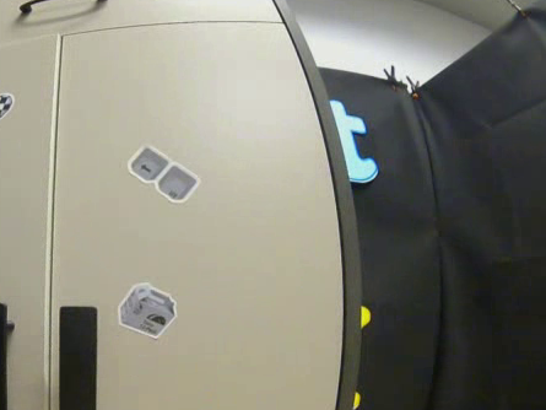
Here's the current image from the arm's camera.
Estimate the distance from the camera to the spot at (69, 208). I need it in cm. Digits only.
27.4
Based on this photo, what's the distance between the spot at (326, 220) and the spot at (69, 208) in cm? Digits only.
20.6
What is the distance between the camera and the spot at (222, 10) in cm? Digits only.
41.6
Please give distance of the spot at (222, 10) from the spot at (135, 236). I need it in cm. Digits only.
32.4
